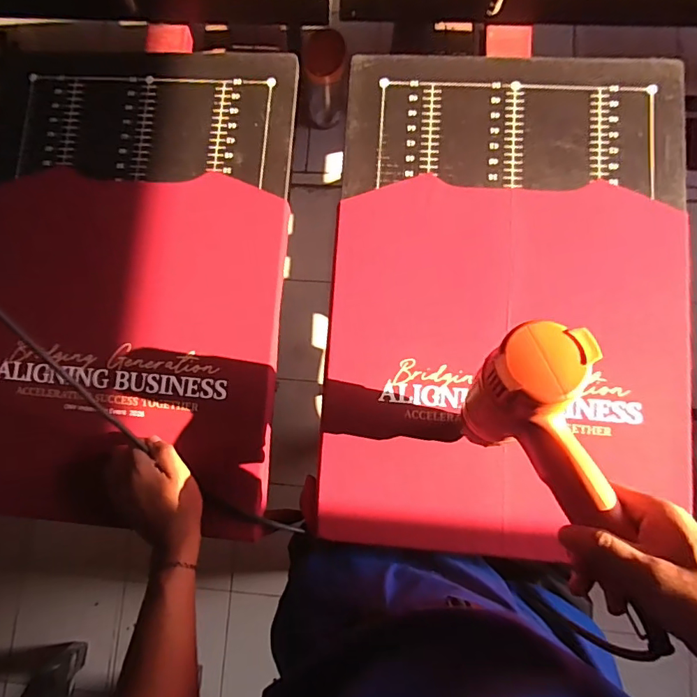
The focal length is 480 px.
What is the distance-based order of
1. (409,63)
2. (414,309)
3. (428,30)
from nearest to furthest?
1. (414,309)
2. (409,63)
3. (428,30)

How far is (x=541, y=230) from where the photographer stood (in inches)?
24.10

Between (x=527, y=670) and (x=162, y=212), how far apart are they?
23.27 inches

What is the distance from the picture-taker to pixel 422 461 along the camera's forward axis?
55.5 centimetres

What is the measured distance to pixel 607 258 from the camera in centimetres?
61.6

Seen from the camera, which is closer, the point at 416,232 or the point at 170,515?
the point at 170,515

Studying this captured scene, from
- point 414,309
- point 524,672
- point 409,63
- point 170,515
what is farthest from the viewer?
point 409,63

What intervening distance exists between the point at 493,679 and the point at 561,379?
208mm

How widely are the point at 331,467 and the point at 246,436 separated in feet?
0.34

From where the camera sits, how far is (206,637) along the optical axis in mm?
1296

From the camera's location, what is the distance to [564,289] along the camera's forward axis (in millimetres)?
607

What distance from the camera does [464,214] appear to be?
2.001 ft

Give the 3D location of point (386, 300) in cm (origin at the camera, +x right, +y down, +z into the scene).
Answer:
(4.2, -5.5, 58.6)

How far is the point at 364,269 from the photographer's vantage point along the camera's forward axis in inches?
23.13

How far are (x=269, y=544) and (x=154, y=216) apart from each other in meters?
1.14

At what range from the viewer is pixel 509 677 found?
1.055ft

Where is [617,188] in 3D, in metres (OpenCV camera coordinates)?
(0.312, -0.186, 0.626)

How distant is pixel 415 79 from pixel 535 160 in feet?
0.60

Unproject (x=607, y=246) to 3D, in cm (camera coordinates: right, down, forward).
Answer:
(29.9, -11.7, 61.6)

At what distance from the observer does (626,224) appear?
61.9cm

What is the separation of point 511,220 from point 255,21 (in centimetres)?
52.9

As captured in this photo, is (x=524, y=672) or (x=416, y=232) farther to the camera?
(x=416, y=232)
